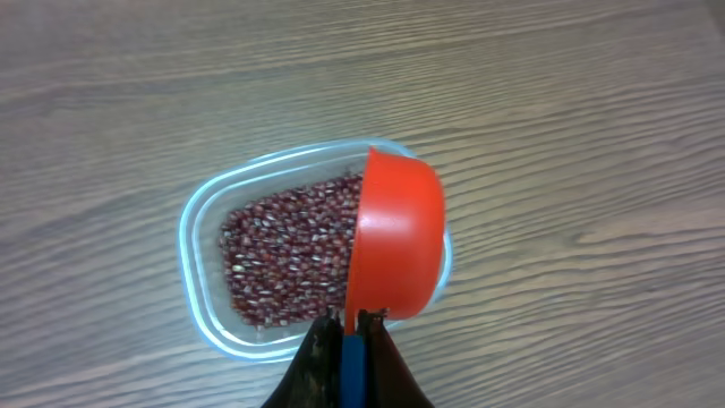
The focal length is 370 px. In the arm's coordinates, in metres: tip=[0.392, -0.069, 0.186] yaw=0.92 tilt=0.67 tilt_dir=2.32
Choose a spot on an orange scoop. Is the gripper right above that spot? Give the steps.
Orange scoop: at (401, 210)
Where the gripper would land: (327, 306)
Offset right in the picture ≈ 0.014 m
Offset up in the picture ≈ 0.036 m
Picture right, in the arm's axes = (cos(yaw), sin(yaw)) = (cos(0.92), sin(0.92)) = (0.606, 0.796)
Picture up, in the arm's axes = (-sin(yaw), cos(yaw)) = (-0.796, 0.606)
Move = offset right × picture right + offset up × picture up = 0.014 × (0.606, 0.796) + 0.036 × (-0.796, 0.606) = (-0.020, 0.033) m
Target = tip + move = (0.392, -0.069) + (-0.020, 0.033) = (0.372, -0.036) m
Distance to move = √((-0.020)² + 0.033²) = 0.039 m
Lined up (within 0.02 m)? 0.039 ≥ 0.02, so no
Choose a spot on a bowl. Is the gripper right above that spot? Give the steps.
Bowl: at (306, 164)
Where the gripper would land: (327, 306)
Offset right in the picture ≈ -0.018 m
Offset up in the picture ≈ 0.090 m
Picture right, in the arm's axes = (cos(yaw), sin(yaw)) = (cos(0.92), sin(0.92)) = (0.606, 0.796)
Picture up, in the arm's axes = (-sin(yaw), cos(yaw)) = (-0.796, 0.606)
Move = offset right × picture right + offset up × picture up = -0.018 × (0.606, 0.796) + 0.090 × (-0.796, 0.606) = (-0.083, 0.040) m
Target = tip + move = (0.392, -0.069) + (-0.083, 0.040) = (0.309, -0.029) m
Distance to move = √((-0.083)² + 0.040²) = 0.092 m
Lined up (within 0.02 m)? 0.092 ≥ 0.02, so no
